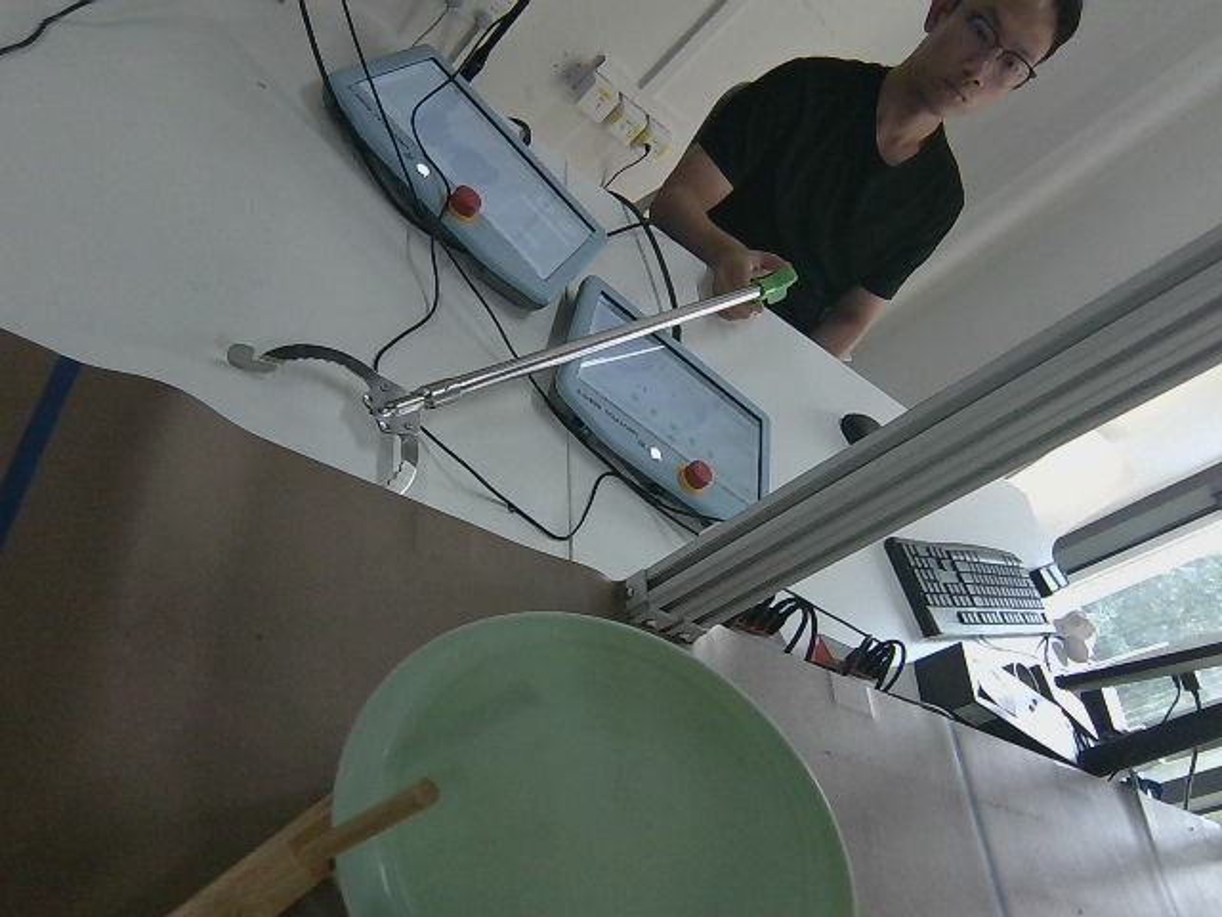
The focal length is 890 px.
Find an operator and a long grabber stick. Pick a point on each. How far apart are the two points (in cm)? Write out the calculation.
Operator: pixel (841, 172), depth ≈ 149.9 cm
Long grabber stick: pixel (573, 354), depth ≈ 85.2 cm
Difference in the image plane ≈ 57.3 cm
Depth difference = 149.9 - 85.2 = 64.7 cm
Total distance = √(difference in the image plane² + depth difference²) = √(57.3² + 64.7²) = 86.4 cm
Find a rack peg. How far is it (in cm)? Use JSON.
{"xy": [316, 853], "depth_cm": 31.4}
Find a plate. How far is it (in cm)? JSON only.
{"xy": [590, 784], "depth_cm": 37.5}
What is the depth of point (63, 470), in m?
0.415
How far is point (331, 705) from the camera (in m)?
0.447
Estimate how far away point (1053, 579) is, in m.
1.574
